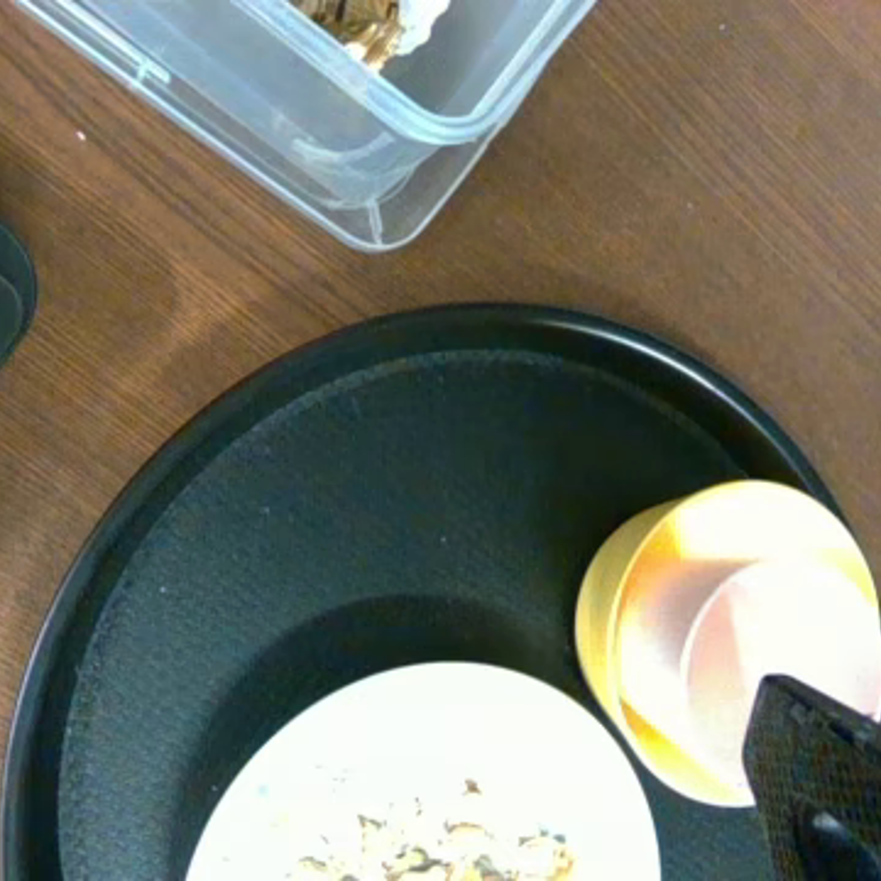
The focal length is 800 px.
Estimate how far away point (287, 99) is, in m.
0.30
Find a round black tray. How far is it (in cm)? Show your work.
Location: (353, 534)
Endpoints: (20, 701), (753, 406)
Span in the image = √((753 − 20)² + (701 − 406)²) = 790 px
Physical span ≈ 30.2 cm
Distance = focal length × physical span / span in the image = 800 × 30.2 / 790 = 30.6 cm
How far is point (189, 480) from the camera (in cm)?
28.8
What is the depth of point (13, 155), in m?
0.28
